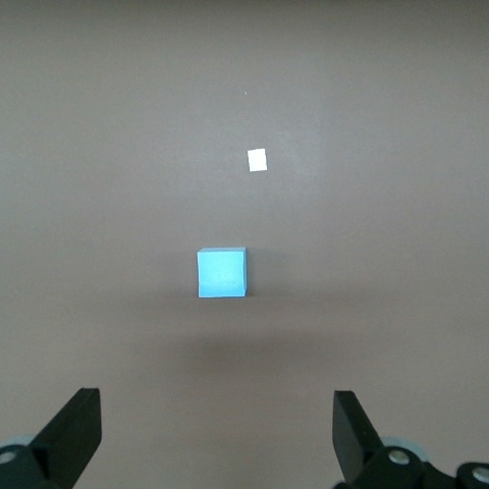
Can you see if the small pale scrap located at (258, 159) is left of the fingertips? no
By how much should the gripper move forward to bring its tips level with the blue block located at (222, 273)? 347 mm in the pointing direction.
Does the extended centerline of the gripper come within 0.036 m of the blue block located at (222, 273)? yes
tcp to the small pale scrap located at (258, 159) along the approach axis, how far Around 405 mm forward.
